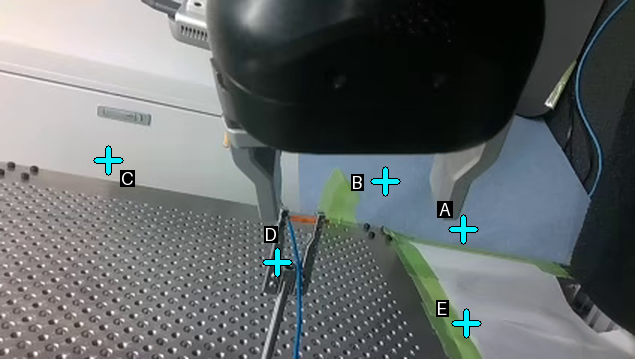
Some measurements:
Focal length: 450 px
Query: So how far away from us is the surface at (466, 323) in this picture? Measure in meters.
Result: 0.547 m
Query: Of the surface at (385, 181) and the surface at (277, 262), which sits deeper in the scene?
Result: the surface at (385, 181)
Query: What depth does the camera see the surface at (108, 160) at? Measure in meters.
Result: 1.077 m
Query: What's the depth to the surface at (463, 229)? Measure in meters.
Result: 0.915 m
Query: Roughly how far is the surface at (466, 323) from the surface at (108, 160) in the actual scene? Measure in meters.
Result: 0.891 m
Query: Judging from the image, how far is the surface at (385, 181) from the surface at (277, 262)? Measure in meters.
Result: 0.720 m
